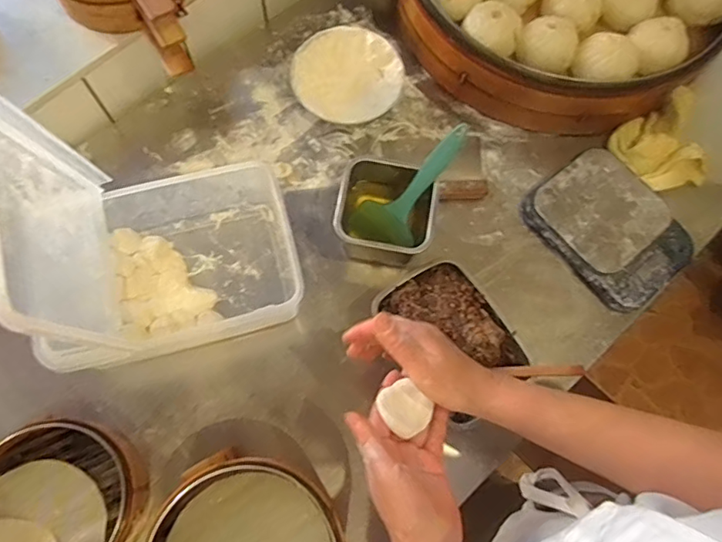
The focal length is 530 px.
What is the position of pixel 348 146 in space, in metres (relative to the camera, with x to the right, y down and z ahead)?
(-0.018, -0.180, 0.760)

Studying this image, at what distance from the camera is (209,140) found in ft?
2.480

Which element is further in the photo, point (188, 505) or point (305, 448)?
point (305, 448)

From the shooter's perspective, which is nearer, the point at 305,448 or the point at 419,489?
the point at 419,489

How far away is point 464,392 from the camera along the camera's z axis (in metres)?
0.447

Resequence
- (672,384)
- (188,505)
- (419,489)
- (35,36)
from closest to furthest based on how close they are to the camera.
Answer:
(419,489) < (188,505) < (35,36) < (672,384)

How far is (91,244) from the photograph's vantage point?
55.9 cm

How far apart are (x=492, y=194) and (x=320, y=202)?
24.7cm

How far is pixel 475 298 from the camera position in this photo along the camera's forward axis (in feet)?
2.080

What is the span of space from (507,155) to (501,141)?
2.5 cm

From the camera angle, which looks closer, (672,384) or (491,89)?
(491,89)

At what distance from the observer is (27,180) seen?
0.476m

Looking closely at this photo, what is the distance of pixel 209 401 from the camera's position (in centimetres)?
64.8

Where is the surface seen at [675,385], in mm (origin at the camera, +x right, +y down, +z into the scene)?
(880, 322, 1493)

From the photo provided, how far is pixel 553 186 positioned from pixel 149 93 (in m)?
0.600

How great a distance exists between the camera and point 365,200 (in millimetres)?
705

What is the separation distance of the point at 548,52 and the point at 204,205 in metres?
0.505

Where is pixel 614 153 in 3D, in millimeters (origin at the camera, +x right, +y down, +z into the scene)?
(359, -166, 754)

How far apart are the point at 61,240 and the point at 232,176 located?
0.216m

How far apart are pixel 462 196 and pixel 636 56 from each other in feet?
0.959

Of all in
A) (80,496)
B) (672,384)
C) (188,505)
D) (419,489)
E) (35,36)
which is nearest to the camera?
(419,489)

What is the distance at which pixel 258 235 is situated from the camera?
2.327ft

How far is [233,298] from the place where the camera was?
2.247 ft
